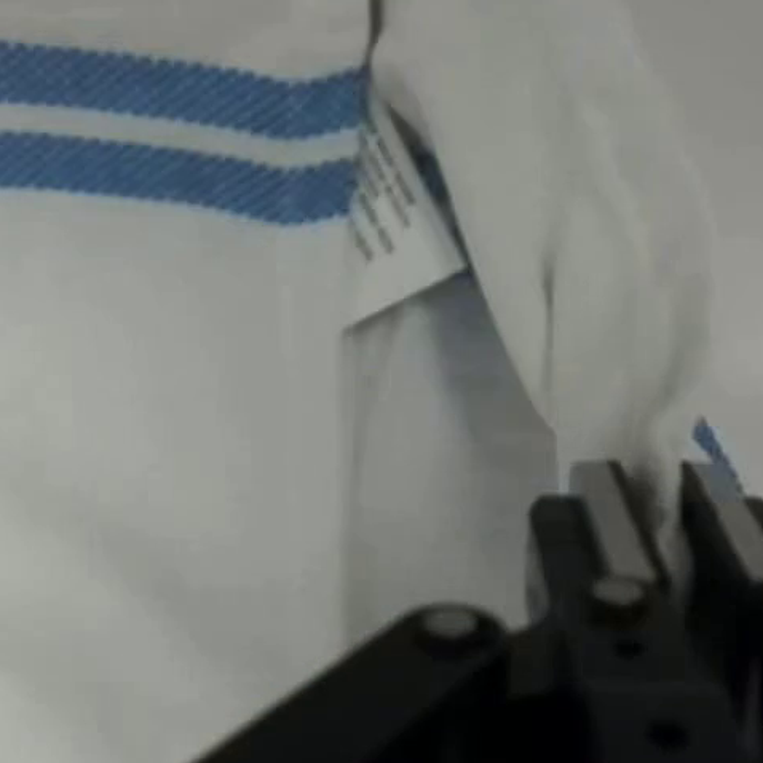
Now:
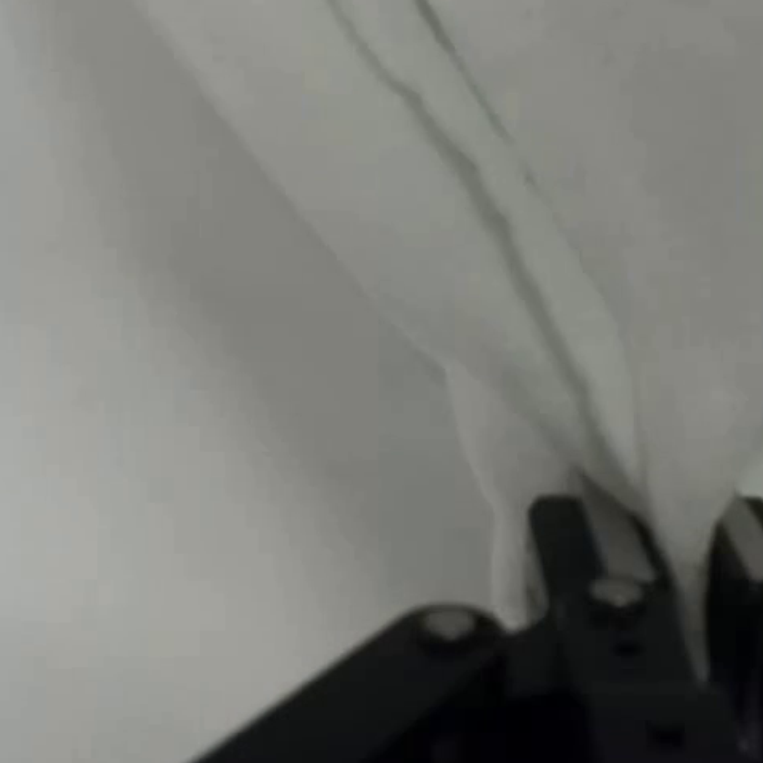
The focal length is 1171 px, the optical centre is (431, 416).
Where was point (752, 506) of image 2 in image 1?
on the gripper
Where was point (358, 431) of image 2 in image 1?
out of view
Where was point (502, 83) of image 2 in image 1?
out of view
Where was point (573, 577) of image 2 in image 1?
on the gripper
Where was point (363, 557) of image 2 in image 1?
out of view
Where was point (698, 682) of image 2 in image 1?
on the gripper
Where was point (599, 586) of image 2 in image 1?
on the gripper
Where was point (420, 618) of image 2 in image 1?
on the gripper
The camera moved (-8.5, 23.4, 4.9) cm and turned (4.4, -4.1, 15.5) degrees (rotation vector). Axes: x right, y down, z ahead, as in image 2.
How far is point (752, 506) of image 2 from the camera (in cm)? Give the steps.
In image 1: it moves with the camera, so can't triangulate
Estimated depth ≈ 15.6 cm
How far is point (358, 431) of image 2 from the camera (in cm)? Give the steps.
In image 1: out of view, so can't triangulate
Estimated depth ≈ 23.0 cm
